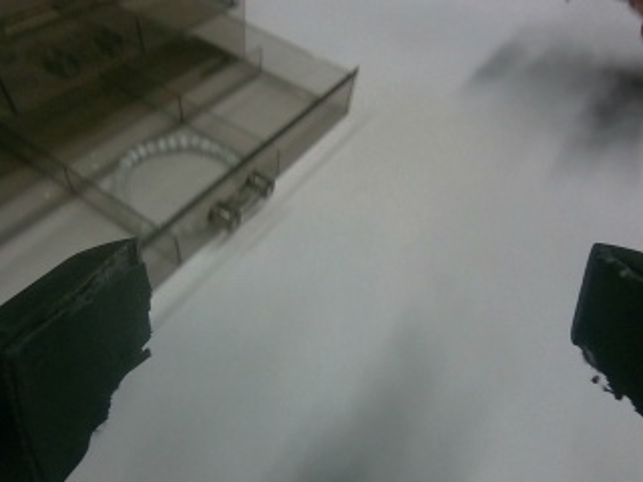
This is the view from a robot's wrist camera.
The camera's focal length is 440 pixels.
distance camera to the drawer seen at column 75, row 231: 18.8 centimetres.
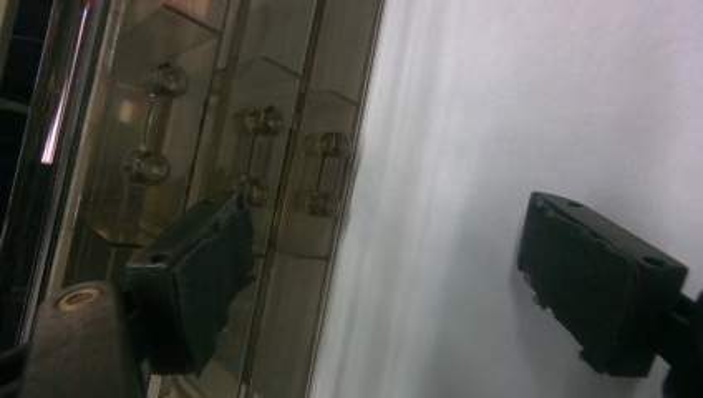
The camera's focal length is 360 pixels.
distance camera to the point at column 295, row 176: 14.2 centimetres.
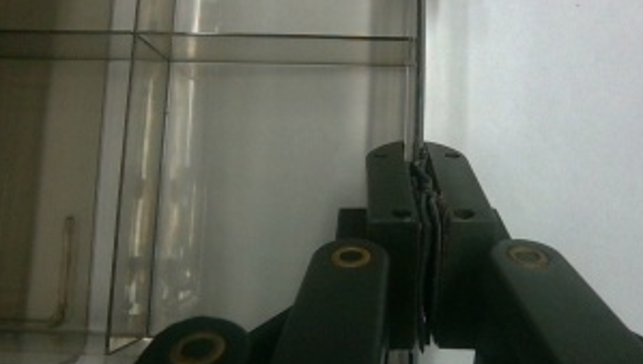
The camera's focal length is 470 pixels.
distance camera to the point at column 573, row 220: 10.9 centimetres.
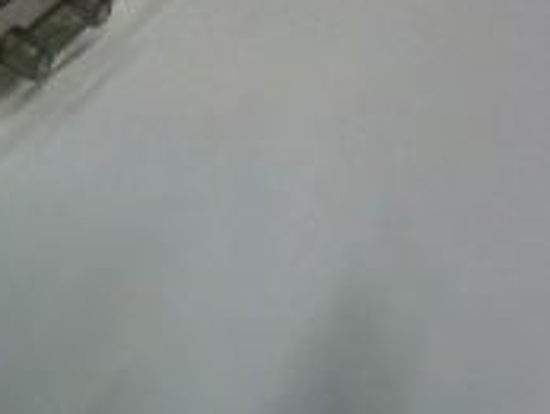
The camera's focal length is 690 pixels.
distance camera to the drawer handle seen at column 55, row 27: 16.8 centimetres.
